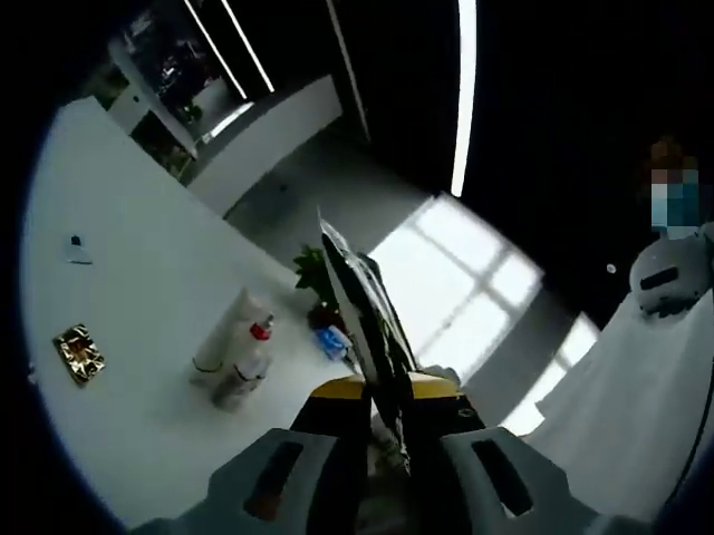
the spot at pixel x=409, y=315 range from camera	2.4 m
measured distance the spot at pixel x=449, y=327 to the spot at pixel x=409, y=315	0.4 m
est. distance the spot at pixel x=383, y=250 to the spot at pixel x=239, y=331	2.4 m
less depth (the tube at x=229, y=331 vs the spot at pixel x=449, y=327)	the tube at x=229, y=331
closest to lens, the spot at pixel x=327, y=317 or the spot at pixel x=424, y=281	the spot at pixel x=327, y=317
the spot at pixel x=306, y=148 rearward offset from the spot at pixel x=239, y=331	2.9 m
the spot at pixel x=383, y=250 distance from lens	2.6 m
